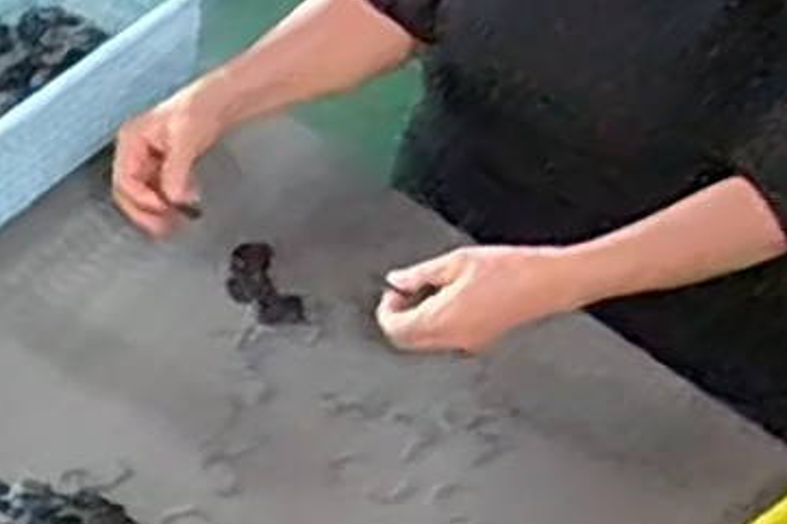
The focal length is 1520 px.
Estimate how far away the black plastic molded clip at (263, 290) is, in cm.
117.8
